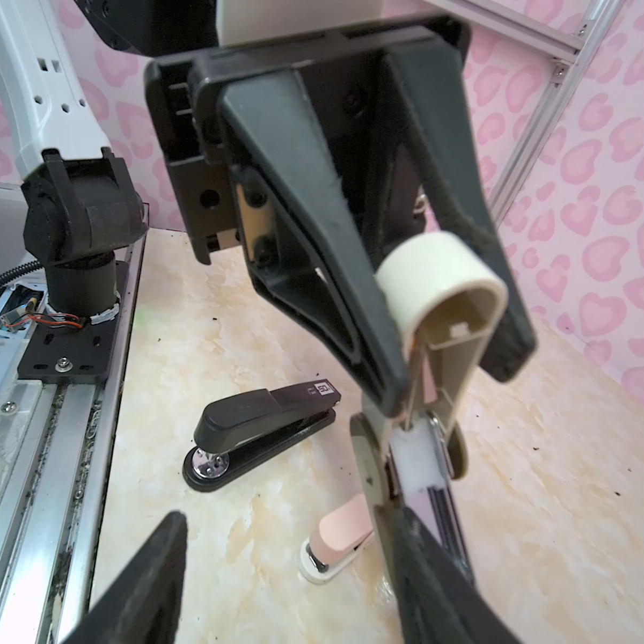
Operator: If this image were projected onto a thin screen and watched from behind the screen, would the small cream stapler at (x=439, y=280) appear to the left or right of the black stapler at (x=260, y=430)?
Robot: left
Operator: Is it accurate to tell a viewer of this photo that the small cream stapler at (x=439, y=280) sits on the left side of the black stapler at (x=260, y=430)?
Robot: no
Operator: To touch the small cream stapler at (x=439, y=280), would the camera have to travel farther than the small pink stapler at (x=337, y=538) is from it?
Robot: no
